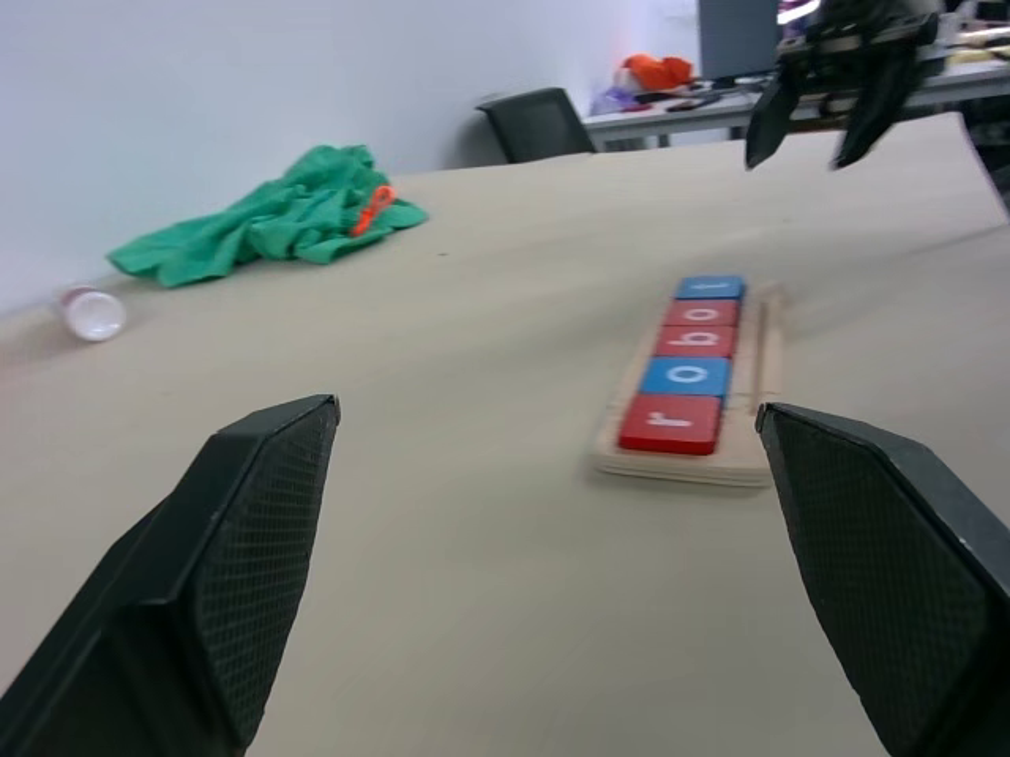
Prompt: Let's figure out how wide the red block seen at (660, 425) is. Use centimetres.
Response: Close to 3.1 centimetres.

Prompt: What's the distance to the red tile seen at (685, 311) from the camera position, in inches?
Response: I'd say 11.5 inches.

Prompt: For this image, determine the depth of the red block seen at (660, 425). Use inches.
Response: 8.3 inches or so.

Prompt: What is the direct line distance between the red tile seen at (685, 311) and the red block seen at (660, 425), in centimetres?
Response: 9.9 centimetres

